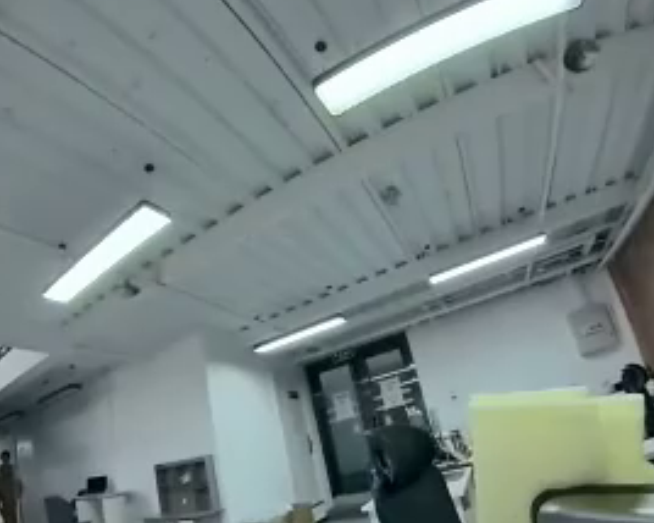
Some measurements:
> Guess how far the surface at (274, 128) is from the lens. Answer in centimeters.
207.4 centimeters
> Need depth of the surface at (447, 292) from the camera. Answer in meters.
4.524 meters
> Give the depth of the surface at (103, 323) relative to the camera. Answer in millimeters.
3286 millimeters
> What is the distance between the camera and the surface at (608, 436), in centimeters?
10.1 centimeters
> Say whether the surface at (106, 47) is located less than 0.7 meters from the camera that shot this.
no
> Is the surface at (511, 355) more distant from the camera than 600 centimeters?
no
